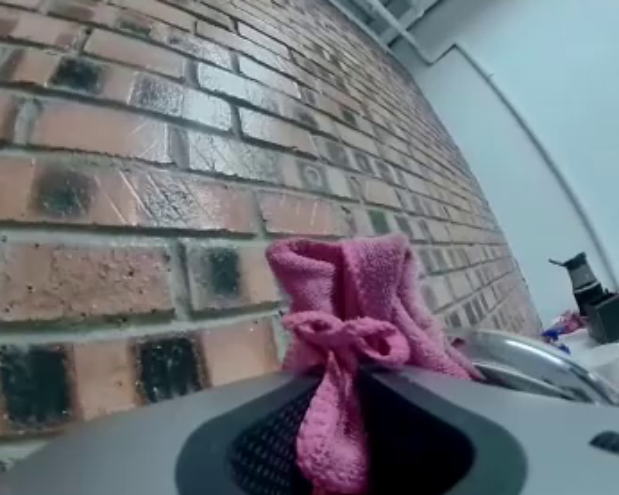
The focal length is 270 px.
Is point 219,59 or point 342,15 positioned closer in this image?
point 219,59

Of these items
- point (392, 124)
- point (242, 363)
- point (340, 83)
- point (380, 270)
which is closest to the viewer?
point (380, 270)

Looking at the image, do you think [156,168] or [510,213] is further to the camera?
[510,213]

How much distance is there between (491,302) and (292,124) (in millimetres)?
630

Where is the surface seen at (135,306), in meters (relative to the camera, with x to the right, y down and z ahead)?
(-0.110, 0.038, 0.156)

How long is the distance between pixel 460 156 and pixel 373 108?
36.41 inches

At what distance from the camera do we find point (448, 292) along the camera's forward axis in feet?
1.469

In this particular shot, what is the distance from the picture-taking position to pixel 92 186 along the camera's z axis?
0.531 ft

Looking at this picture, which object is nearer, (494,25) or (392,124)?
(392,124)

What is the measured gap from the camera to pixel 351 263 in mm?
111

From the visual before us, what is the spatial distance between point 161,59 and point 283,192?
205 mm

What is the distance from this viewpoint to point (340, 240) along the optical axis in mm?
313

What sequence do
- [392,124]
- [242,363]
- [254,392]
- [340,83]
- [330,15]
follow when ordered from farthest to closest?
[330,15]
[392,124]
[340,83]
[242,363]
[254,392]

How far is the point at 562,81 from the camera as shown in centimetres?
86.7

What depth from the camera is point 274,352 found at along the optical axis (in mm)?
205

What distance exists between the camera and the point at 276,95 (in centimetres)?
35.4

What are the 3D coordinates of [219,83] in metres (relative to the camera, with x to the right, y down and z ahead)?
(-0.113, -0.196, 0.287)

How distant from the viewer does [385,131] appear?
0.595 metres

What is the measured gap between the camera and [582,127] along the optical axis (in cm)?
83.4

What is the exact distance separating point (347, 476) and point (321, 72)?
61.7 cm

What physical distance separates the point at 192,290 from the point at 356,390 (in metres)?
0.135

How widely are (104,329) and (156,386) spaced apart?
0.149ft

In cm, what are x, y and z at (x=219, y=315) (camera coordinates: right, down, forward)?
(-6.5, 4.9, 19.0)
